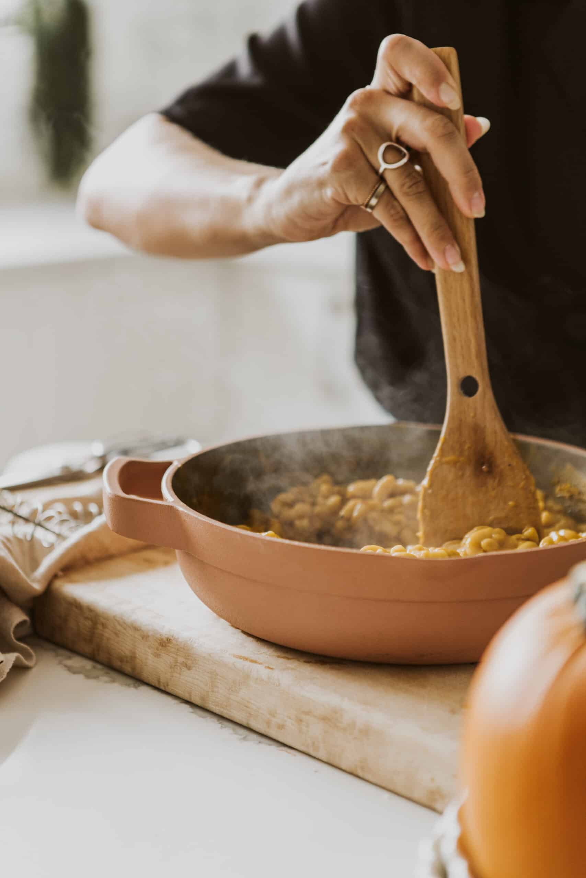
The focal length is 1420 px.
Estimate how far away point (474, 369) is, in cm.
88.9
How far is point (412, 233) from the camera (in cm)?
89.3
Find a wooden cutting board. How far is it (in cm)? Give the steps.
Position in the image: (264, 674)
Edge pixels: (49, 590), (457, 755)
Size in the image = sqrt((457 - 49)^2 + (755 - 590)^2) = 440 px
True size ≈ 24.3 cm
Distance = focal length * true size / size in the image = 1420 * 24.3 / 440 = 78.4 cm
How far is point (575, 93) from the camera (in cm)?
105.1
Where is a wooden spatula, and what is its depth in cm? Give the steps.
Position in the image: (473, 413)
Edge pixels: (441, 51), (480, 521)
Size in the image = sqrt((480 - 441)^2 + (521 - 51)^2) = 472 px
True size ≈ 29.5 cm
Distance = focal length * true size / size in the image = 1420 * 29.5 / 472 = 88.8 cm
